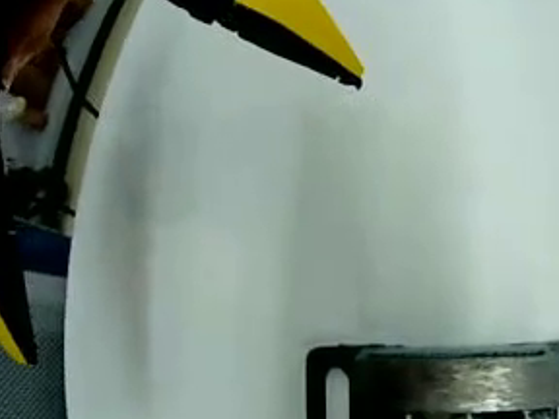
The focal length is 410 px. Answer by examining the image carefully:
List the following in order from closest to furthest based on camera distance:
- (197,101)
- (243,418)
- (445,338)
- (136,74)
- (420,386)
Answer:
(420,386)
(445,338)
(243,418)
(197,101)
(136,74)

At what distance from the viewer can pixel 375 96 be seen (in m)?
0.216

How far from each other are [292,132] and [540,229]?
0.459 feet

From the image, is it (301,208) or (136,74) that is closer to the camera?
(301,208)

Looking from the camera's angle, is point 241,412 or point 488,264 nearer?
point 488,264

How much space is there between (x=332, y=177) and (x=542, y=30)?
0.513 ft

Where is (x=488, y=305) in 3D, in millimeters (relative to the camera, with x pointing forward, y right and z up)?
(164, 93, -43)

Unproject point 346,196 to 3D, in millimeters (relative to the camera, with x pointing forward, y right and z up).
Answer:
(204, 33, 6)

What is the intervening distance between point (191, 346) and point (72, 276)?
0.373ft

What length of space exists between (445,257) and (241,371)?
0.381ft

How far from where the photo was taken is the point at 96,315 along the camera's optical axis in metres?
0.244

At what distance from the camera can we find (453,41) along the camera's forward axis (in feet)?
0.690

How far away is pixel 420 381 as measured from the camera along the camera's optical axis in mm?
128

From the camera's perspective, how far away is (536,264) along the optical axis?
6.32 inches

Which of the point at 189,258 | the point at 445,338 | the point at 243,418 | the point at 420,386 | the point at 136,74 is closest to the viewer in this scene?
the point at 420,386

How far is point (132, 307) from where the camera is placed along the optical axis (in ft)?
0.767

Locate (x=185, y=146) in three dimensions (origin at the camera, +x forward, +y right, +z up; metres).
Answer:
(0.252, -0.060, 0.039)

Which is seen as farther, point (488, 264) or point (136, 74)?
point (136, 74)

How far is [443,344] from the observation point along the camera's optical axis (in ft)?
0.545

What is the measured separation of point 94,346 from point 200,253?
10.1 cm

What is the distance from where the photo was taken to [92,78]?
149.2 cm

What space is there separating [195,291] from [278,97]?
11.9cm

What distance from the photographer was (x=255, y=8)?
0.110 m
